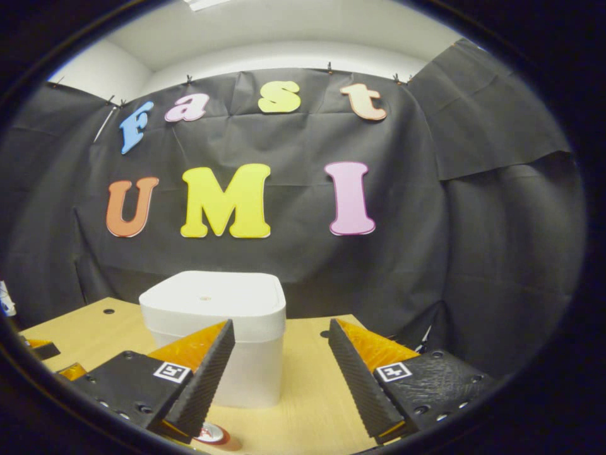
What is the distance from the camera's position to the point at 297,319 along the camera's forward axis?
698 millimetres

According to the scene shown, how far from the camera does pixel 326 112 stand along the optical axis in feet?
2.444

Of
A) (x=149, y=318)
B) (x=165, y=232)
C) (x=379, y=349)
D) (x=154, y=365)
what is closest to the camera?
(x=154, y=365)

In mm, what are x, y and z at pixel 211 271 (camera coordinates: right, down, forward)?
(-330, 181, 666)

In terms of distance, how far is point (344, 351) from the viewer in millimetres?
97

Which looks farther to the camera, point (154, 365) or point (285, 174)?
point (285, 174)

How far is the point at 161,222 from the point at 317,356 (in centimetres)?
76.3

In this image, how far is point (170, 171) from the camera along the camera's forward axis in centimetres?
66.3

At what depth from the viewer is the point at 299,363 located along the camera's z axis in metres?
0.416

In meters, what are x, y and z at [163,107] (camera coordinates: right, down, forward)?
(-0.692, -0.720, 0.670)

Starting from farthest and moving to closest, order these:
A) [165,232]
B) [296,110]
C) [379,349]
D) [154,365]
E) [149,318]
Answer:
[296,110]
[165,232]
[149,318]
[379,349]
[154,365]

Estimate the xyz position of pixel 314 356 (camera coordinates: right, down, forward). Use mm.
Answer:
(40, 399, 449)

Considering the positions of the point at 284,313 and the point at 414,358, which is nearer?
the point at 414,358

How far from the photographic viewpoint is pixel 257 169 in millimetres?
689

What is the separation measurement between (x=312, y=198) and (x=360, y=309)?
20.47 inches

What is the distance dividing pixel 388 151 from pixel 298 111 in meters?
0.418

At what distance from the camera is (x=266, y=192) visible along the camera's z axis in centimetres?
69.3

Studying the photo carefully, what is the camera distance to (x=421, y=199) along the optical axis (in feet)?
2.351

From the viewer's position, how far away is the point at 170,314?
173mm

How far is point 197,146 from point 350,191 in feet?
2.078

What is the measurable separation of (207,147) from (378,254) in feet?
2.645

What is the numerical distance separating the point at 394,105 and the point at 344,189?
23.05 inches

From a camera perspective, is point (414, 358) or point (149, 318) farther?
point (149, 318)
